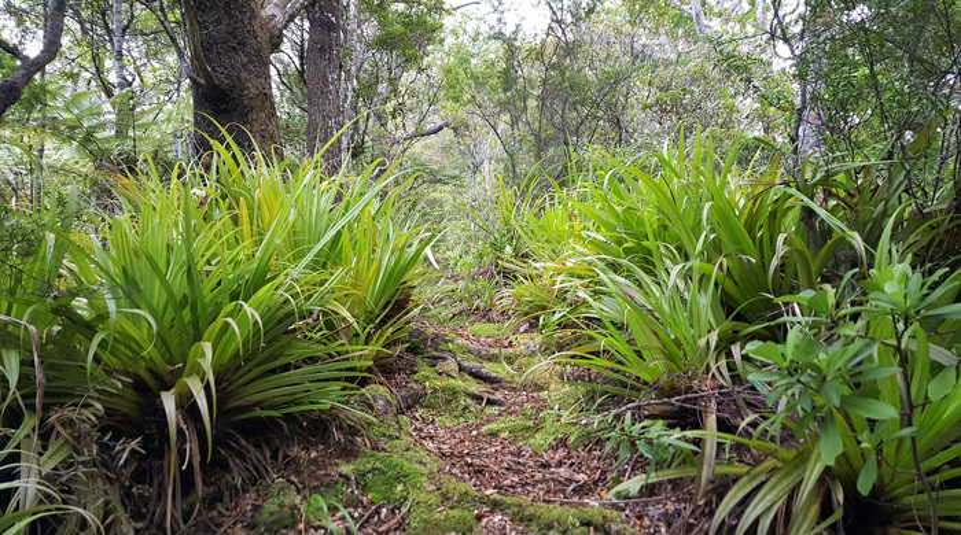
Q1. Say whether the clump of long leaves seen at column 677, row 255 is located less than 2m from the camera that shot this. (yes/no)
A1. no

Q2. Please report the distance between the lens and the flax-like plant seen at column 651, row 323. Measure in m.
A2. 2.29

Q3. Which one is deeper in the image, pixel column 702, row 365 or pixel column 137, row 357?
A3. pixel column 702, row 365

Q4. Answer this for the image: pixel column 843, row 8 closer to the camera than pixel column 265, row 329? (yes/no)
A4. no

